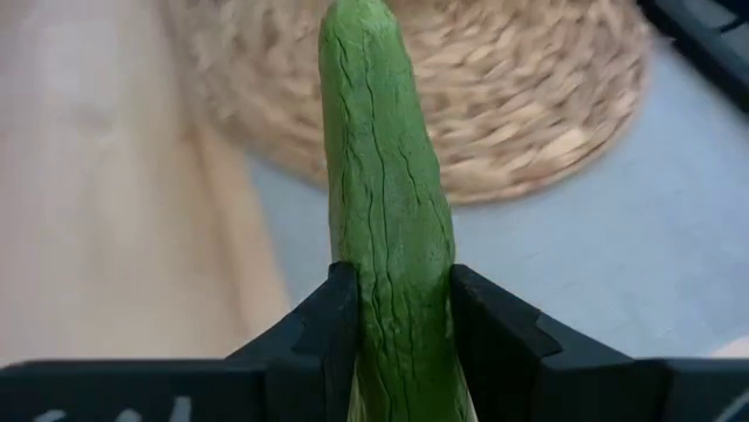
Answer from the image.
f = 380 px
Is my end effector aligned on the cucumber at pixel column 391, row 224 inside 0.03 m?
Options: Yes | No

Yes

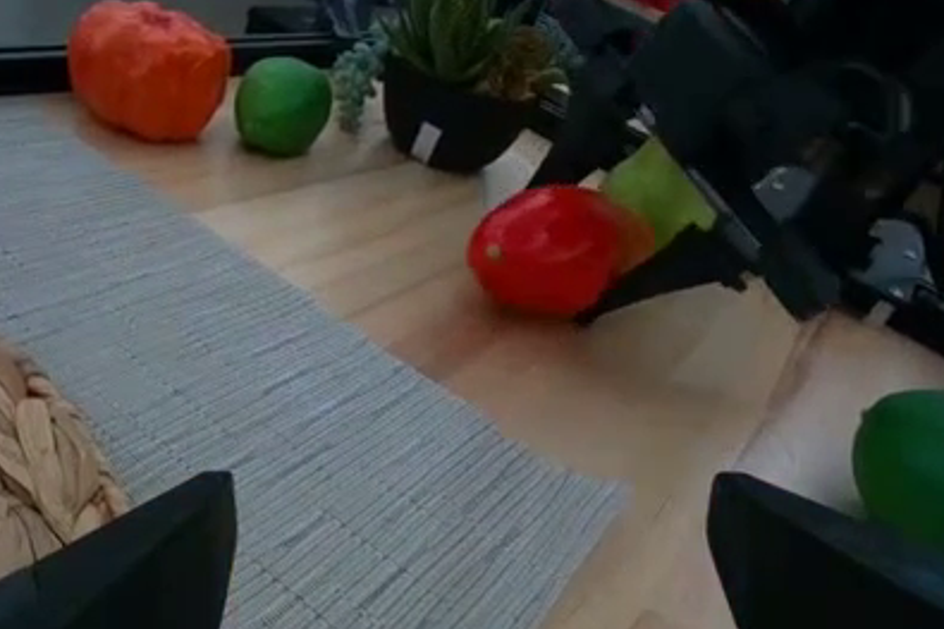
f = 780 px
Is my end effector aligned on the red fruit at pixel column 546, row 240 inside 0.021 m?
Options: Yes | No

No

